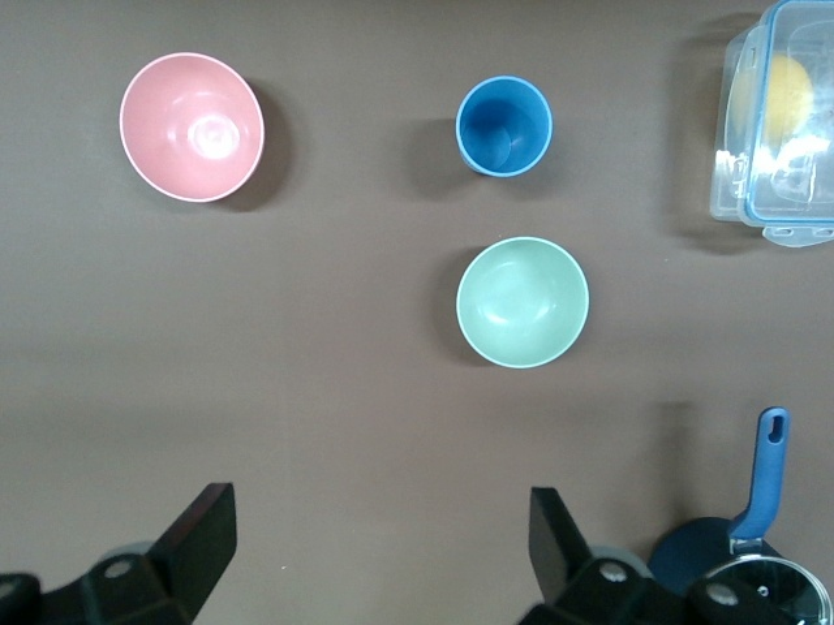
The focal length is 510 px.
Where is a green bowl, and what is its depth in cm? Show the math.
Location: (523, 293)
Edge pixels: (475, 349), (569, 256)
Span in pixels = √((569 - 475)² + (349 - 256)²) = 132 px
Real span ≈ 13.6 cm
Depth = focal length × real span / span in pixels = 510 × 13.6 / 132 = 52.5 cm
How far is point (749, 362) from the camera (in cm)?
58.4
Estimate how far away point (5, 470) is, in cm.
58.7
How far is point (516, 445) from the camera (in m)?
0.596
